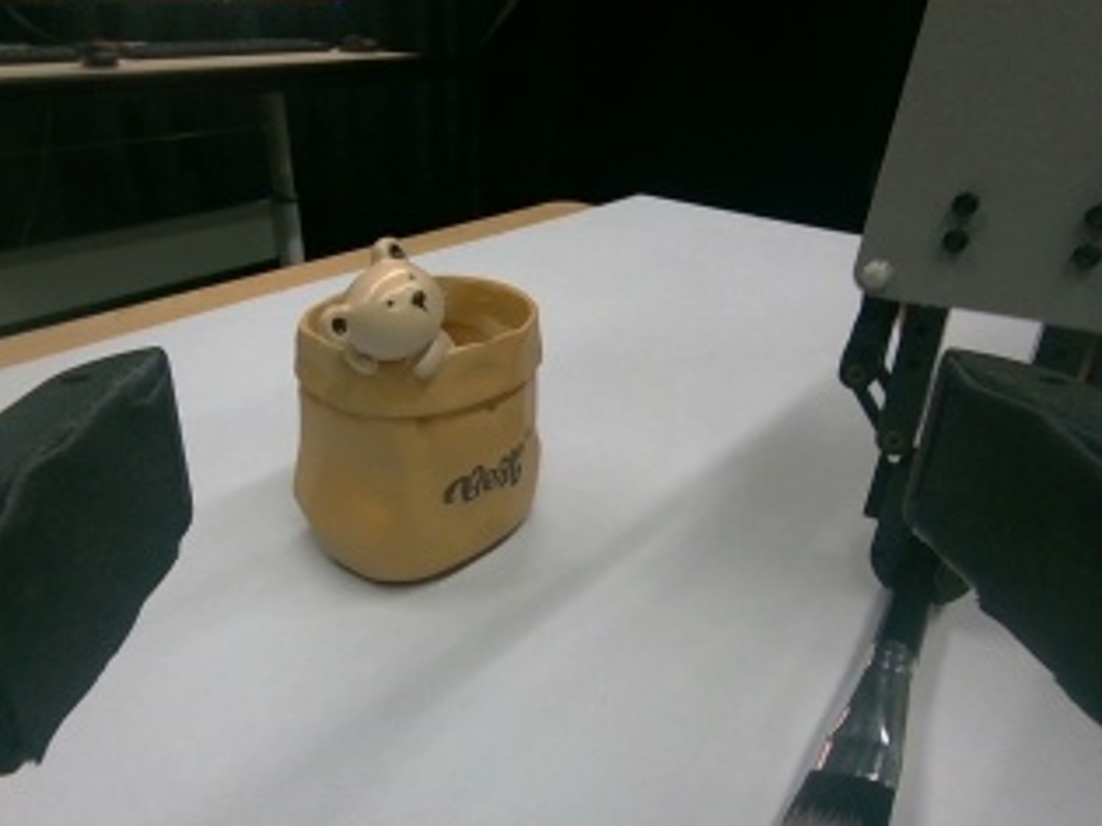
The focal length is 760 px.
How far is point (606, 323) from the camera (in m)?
0.448
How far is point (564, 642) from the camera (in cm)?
22.3
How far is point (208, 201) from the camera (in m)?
1.919
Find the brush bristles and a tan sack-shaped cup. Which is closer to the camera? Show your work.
Brush bristles: at (844, 778), depth ≈ 17.3 cm
Tan sack-shaped cup: at (421, 428), depth ≈ 22.0 cm
Compare the depths: 17.3 < 22.0
Closer to the camera: brush bristles
